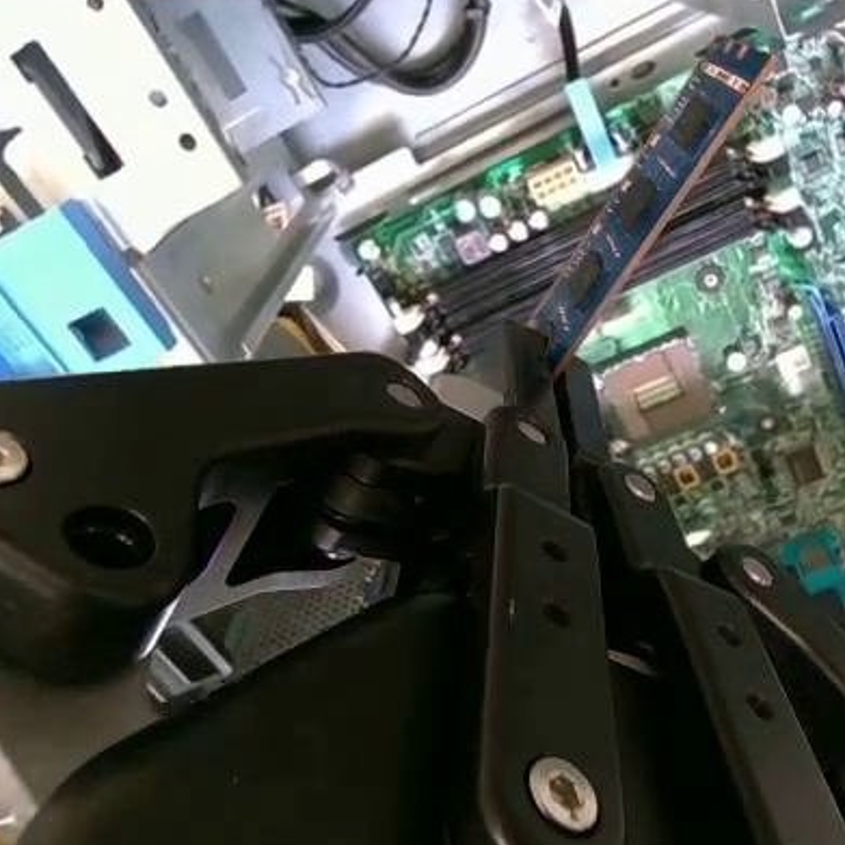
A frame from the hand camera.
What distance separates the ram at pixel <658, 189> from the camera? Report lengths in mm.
147 mm

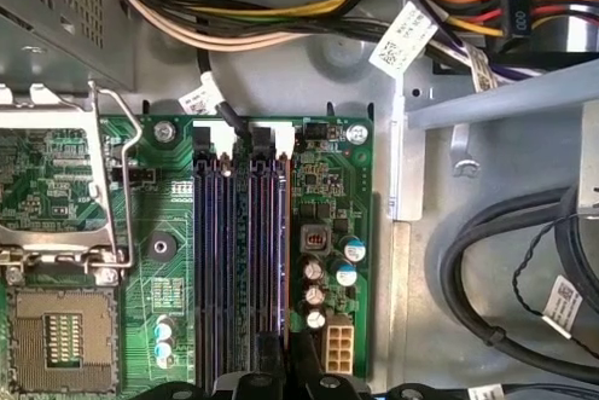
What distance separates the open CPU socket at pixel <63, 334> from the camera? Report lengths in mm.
184 mm

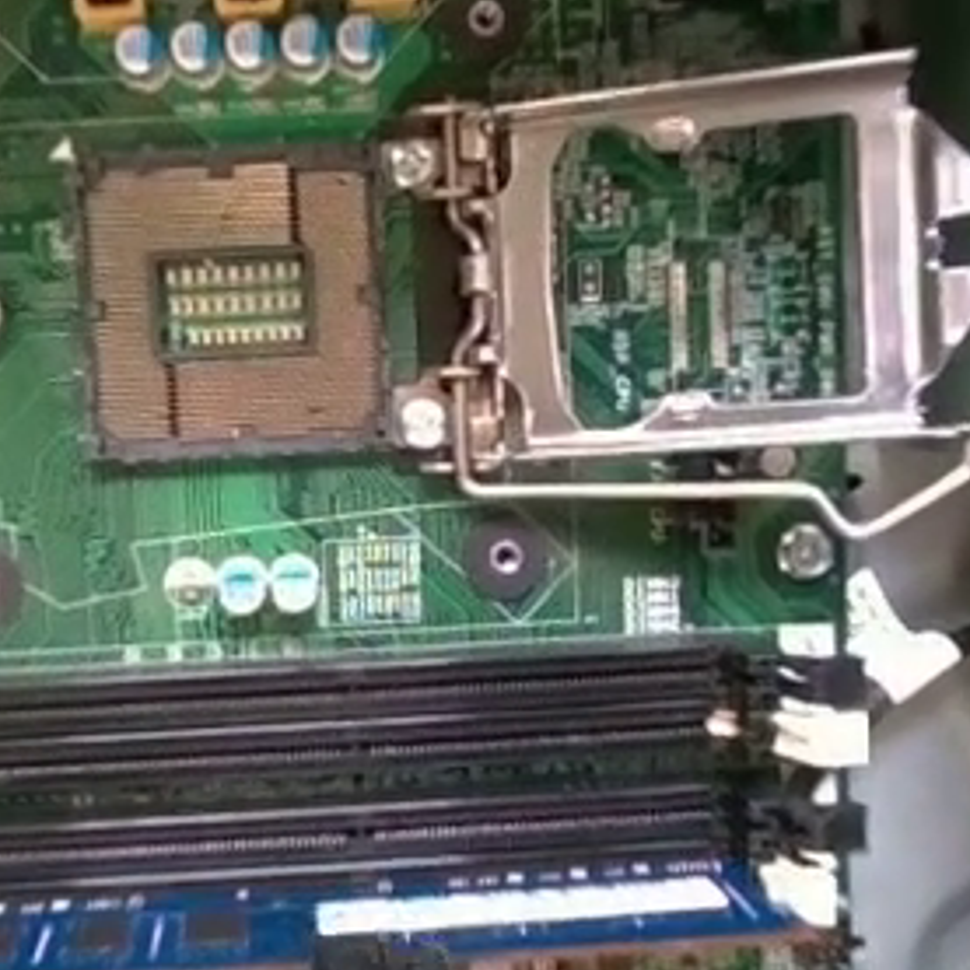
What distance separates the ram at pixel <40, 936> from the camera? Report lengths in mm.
189 mm

